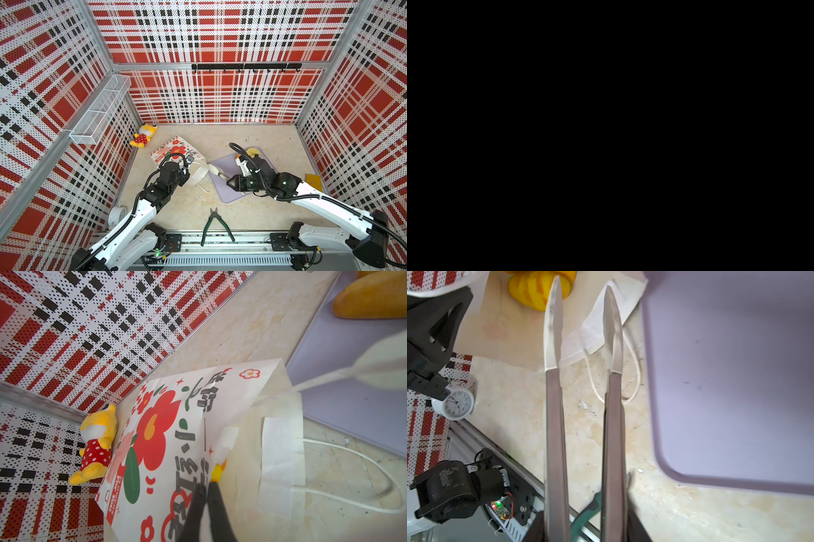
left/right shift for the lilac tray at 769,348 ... 18.5 centimeters right.
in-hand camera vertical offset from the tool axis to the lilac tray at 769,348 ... 3.8 centimeters up.
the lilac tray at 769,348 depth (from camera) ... 20.9 centimeters.
